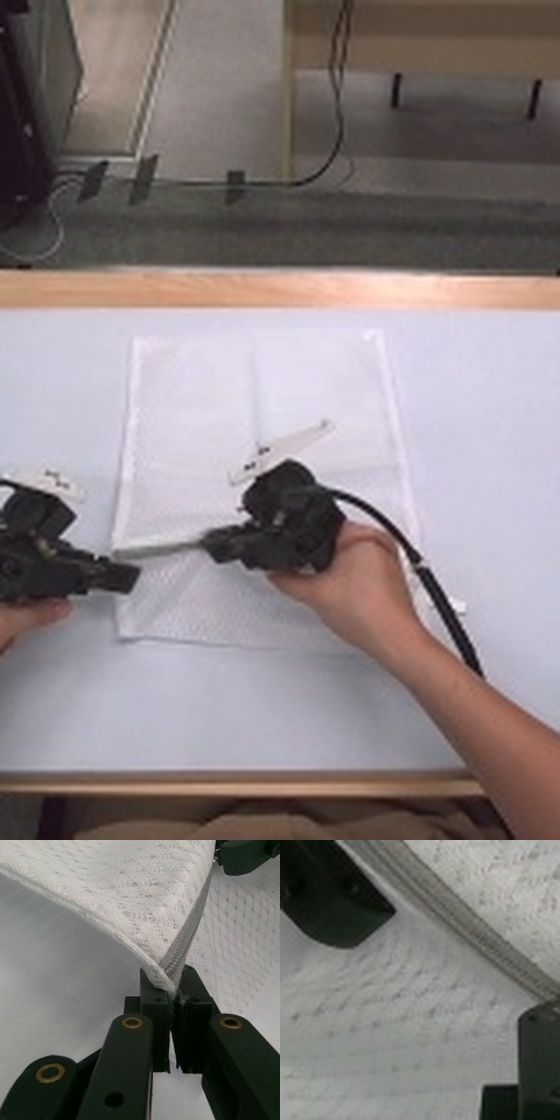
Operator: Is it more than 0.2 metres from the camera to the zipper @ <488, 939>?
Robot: no
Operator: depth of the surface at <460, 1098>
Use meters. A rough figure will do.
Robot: 0.14 metres
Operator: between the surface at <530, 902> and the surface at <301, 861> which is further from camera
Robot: the surface at <301, 861>
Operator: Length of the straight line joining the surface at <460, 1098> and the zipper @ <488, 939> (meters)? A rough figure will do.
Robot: 0.05 metres
